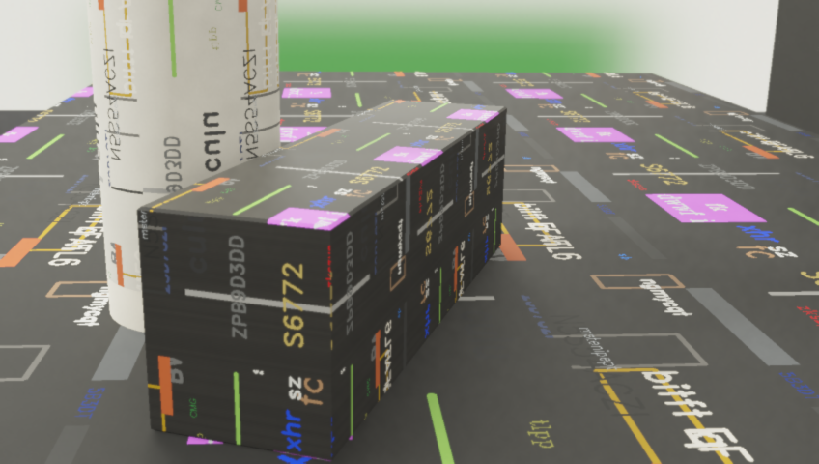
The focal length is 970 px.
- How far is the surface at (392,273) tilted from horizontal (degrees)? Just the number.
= 90
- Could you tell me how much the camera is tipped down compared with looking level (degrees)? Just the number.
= 16
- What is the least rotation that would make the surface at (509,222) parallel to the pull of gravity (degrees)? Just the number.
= 90
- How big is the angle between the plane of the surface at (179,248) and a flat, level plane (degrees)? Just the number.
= 90
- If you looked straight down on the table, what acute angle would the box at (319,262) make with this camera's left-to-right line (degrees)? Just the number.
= 73
